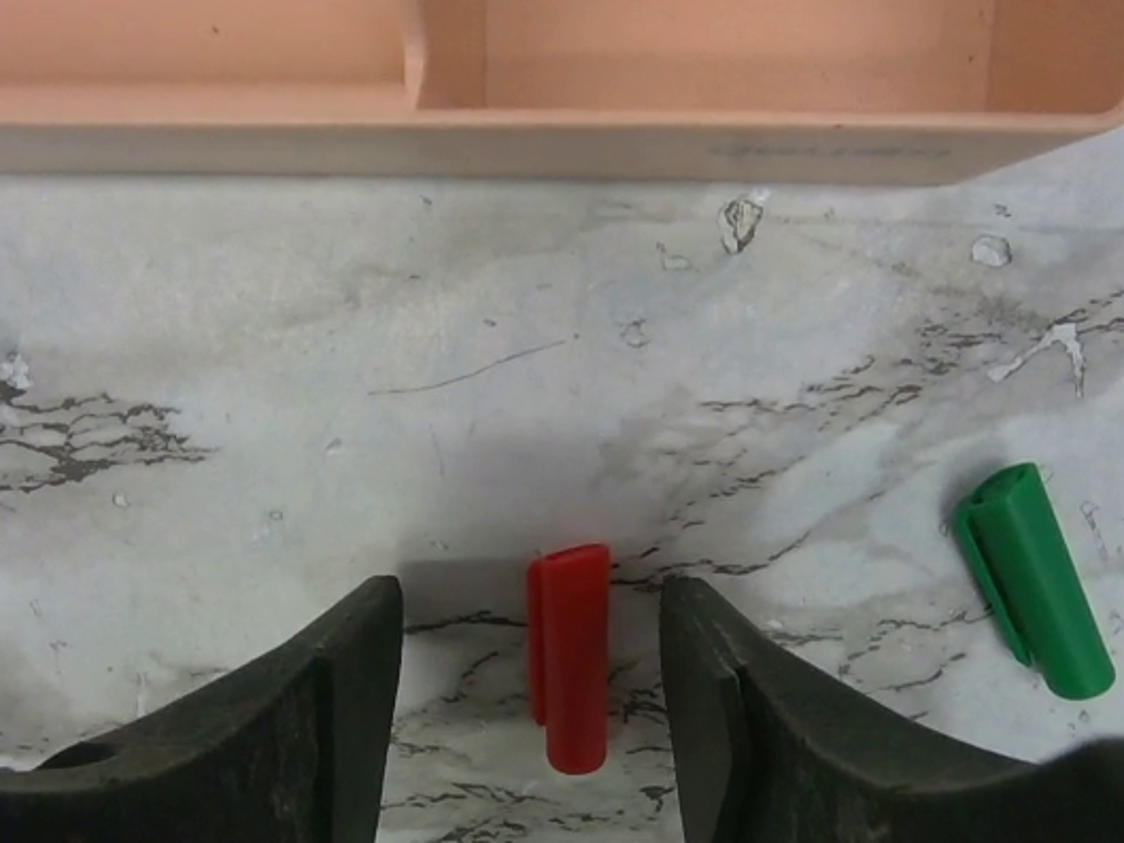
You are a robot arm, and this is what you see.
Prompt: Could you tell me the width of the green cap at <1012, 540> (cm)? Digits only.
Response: 1.4

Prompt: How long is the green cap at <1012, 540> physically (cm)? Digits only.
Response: 4.1

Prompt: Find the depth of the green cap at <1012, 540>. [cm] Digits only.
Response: 13.7

